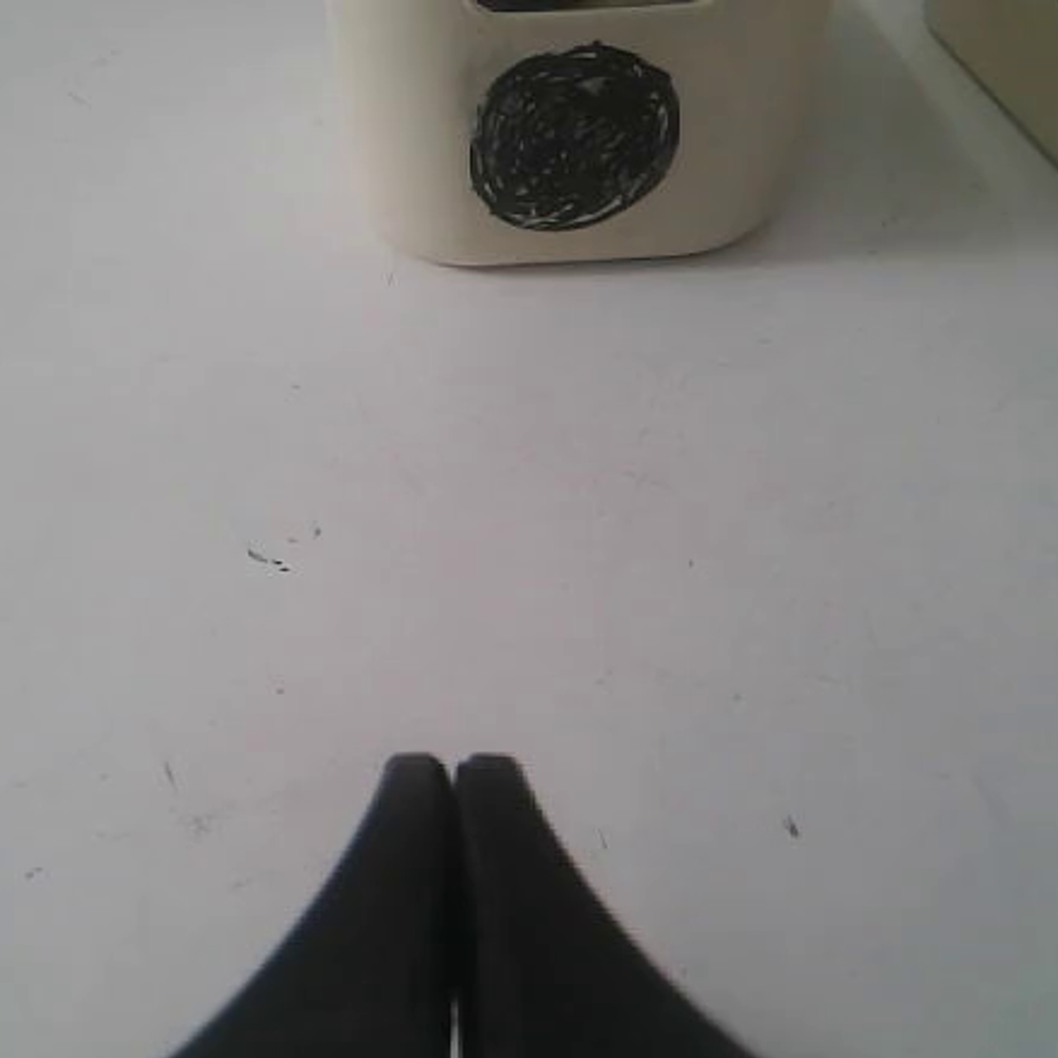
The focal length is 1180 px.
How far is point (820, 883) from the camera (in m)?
0.247
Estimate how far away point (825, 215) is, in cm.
44.7
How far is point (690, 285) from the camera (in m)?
0.417
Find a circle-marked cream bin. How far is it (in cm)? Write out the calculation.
Position in the image: (627, 131)
Opposite edges: (355, 132), (798, 132)
Size in pixels = 798 - 355 = 443 px
Physical size: about 15.1 cm
Distance = focal length * physical size / size in pixels = 1180 * 15.1 / 443 = 40.2 cm
